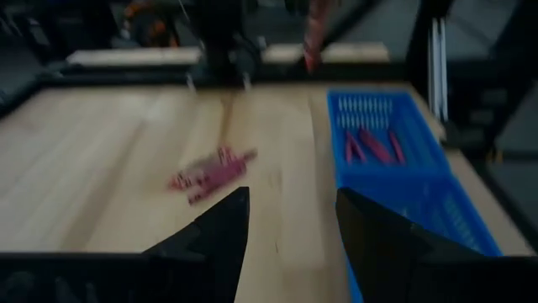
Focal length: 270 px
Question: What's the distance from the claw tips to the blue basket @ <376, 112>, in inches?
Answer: 12.9 inches

